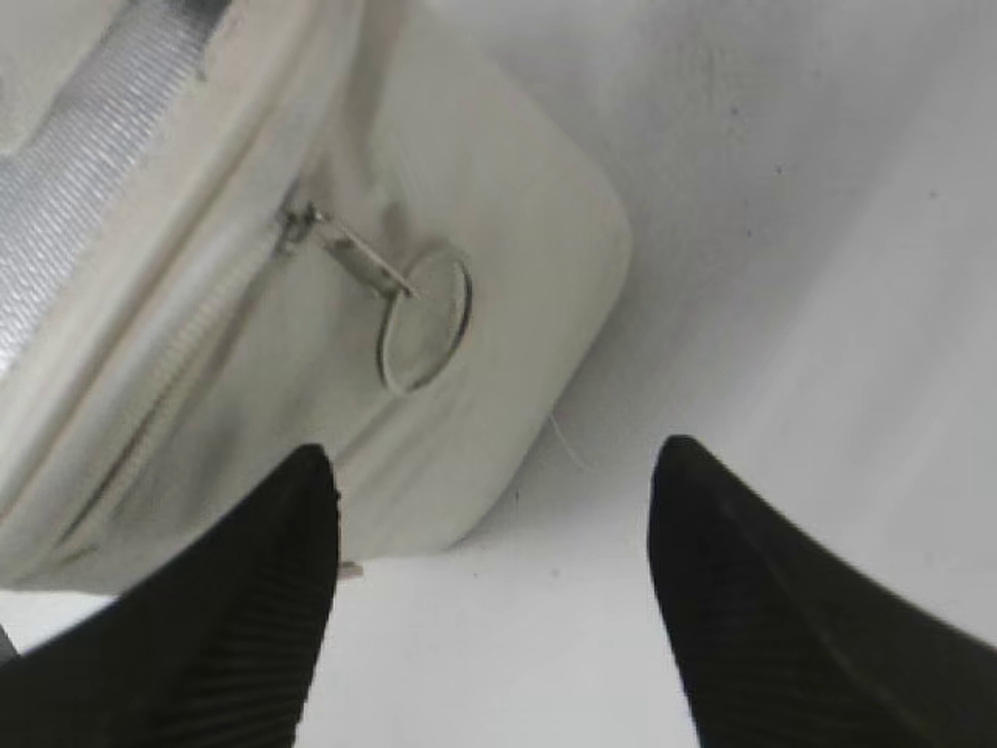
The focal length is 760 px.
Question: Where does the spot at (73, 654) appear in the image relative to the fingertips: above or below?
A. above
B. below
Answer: B.

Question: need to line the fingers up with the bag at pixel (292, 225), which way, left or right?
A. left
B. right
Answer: A.

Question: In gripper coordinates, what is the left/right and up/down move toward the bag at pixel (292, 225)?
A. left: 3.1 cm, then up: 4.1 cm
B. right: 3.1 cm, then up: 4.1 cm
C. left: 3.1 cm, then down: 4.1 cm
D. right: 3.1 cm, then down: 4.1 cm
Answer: A.

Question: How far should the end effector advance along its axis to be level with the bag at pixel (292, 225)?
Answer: 1.6 cm

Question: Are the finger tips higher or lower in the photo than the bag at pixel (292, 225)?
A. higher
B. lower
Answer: B.

